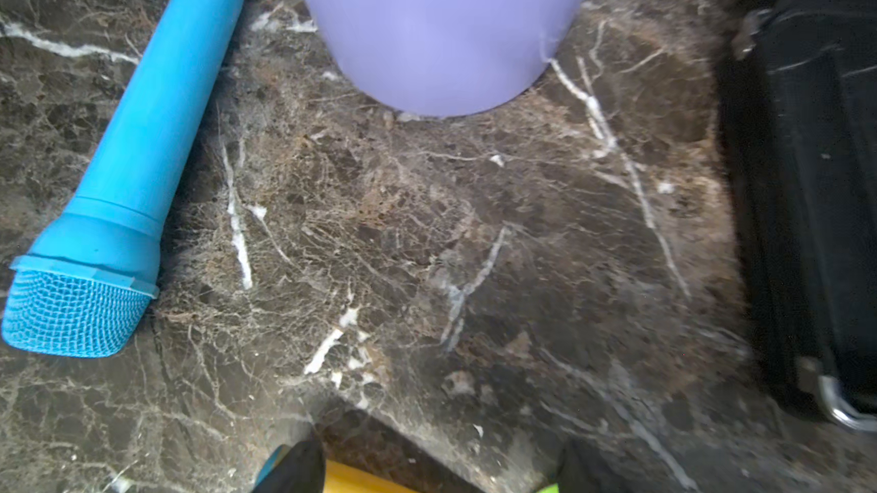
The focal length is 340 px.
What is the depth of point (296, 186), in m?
0.201
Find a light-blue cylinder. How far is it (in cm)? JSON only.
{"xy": [95, 252], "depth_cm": 14.8}
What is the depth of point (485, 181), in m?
0.204
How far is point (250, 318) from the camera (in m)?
0.183
